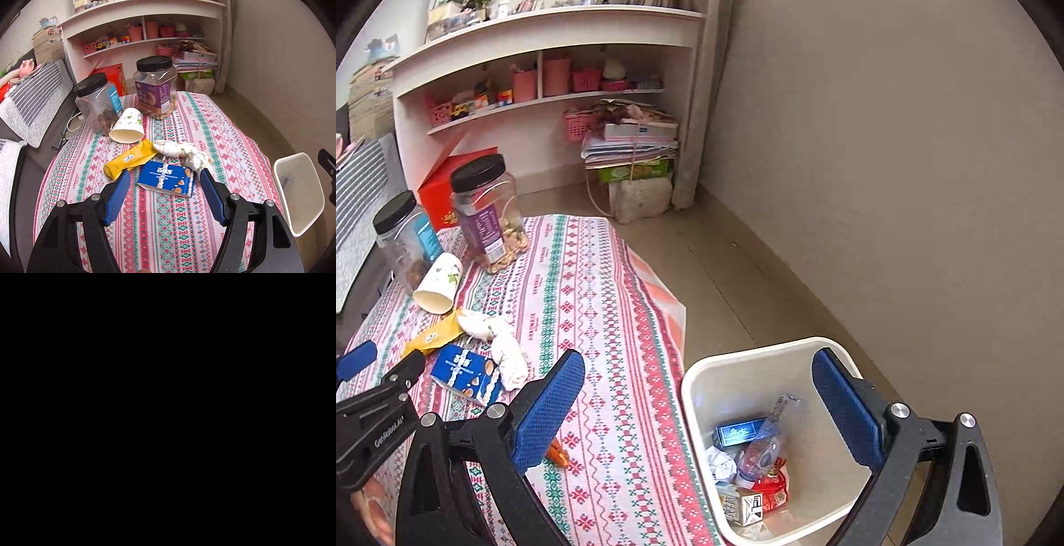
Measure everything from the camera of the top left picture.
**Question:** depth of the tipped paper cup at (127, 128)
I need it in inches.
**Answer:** about 11.2 in

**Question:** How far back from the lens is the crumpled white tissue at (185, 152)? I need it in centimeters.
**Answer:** about 26.5 cm

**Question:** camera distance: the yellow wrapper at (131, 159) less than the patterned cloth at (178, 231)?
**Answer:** no

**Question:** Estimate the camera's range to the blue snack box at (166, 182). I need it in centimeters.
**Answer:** about 22.8 cm

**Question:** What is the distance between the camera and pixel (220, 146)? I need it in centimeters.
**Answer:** about 28.8 cm

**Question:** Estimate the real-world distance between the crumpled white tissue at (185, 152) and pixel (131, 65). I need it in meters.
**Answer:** about 1.068 m

